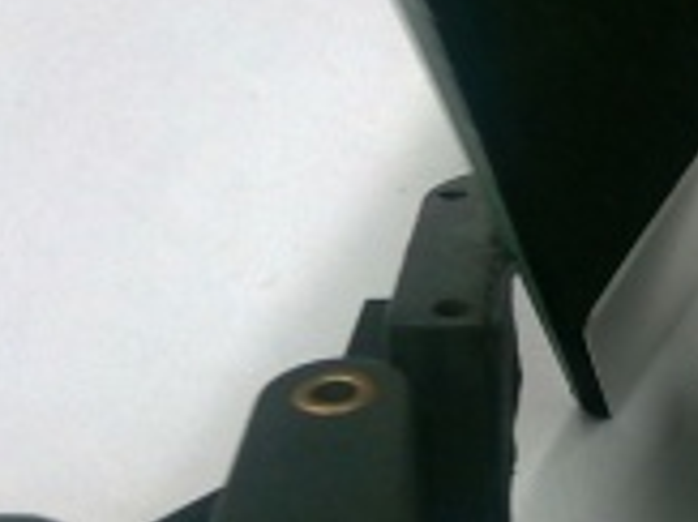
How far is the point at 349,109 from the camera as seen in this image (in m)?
0.160

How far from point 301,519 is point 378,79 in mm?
110

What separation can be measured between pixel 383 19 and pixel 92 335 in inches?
2.82

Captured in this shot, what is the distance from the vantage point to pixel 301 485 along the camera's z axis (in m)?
0.065

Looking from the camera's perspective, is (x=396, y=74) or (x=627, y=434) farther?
(x=396, y=74)

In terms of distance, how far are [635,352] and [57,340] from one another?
0.303 feet

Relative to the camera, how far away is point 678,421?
10.9cm

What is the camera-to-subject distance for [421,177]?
0.480 ft

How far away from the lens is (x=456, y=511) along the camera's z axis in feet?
0.269

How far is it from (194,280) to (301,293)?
0.019 m

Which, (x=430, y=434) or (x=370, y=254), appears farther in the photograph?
(x=370, y=254)

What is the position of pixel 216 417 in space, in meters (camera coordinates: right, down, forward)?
(-0.018, 0.022, 0.139)

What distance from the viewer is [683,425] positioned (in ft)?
0.357

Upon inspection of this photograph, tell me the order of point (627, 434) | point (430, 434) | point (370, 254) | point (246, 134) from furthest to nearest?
point (246, 134), point (370, 254), point (627, 434), point (430, 434)

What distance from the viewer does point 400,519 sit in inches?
2.40

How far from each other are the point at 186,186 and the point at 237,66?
2.6 centimetres

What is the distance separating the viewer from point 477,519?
8.2 centimetres

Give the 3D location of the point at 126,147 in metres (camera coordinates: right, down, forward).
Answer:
(-0.038, -0.020, 0.177)

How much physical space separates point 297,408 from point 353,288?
0.067 m

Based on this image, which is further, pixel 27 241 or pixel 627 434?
pixel 27 241

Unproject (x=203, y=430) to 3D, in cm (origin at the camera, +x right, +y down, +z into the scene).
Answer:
(-2.0, 2.4, 13.9)

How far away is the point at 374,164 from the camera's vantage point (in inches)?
5.97

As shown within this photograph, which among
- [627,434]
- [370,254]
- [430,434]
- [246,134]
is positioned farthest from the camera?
[246,134]
